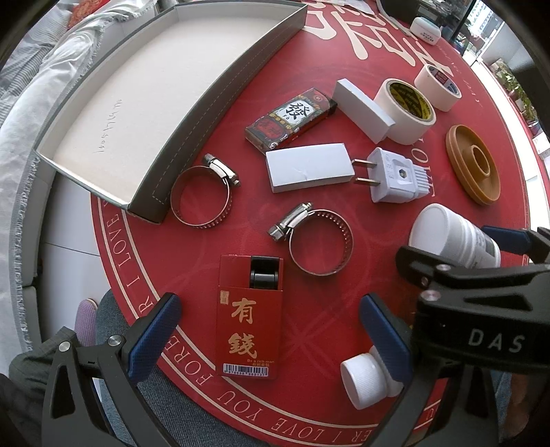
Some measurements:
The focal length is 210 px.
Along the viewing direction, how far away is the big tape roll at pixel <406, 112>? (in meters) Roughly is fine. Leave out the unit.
0.10
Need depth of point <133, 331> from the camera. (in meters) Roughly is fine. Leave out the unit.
0.07
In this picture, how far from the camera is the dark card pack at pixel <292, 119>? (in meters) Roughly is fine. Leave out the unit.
0.12
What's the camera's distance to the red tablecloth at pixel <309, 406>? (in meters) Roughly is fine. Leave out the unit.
0.10
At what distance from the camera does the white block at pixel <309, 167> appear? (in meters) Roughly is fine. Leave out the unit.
0.11
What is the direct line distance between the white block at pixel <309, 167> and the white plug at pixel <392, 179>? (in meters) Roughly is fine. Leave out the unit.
0.05
